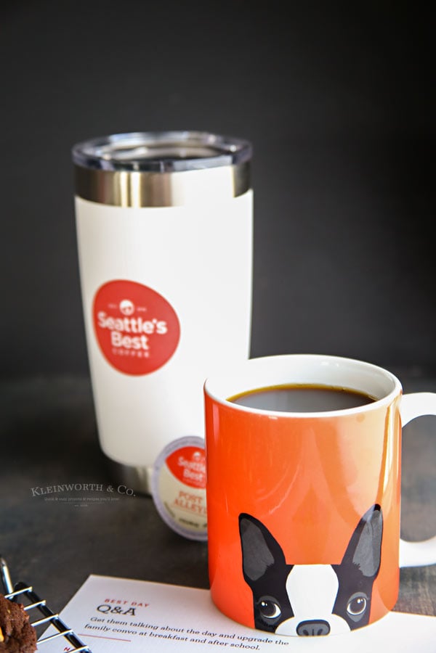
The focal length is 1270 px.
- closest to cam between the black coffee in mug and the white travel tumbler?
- The black coffee in mug.
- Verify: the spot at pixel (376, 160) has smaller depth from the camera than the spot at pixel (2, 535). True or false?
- False.
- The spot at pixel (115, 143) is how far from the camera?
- 27.1 in.
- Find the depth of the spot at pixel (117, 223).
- 24.2 in.
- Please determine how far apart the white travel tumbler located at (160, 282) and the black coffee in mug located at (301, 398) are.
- 4.6 in.
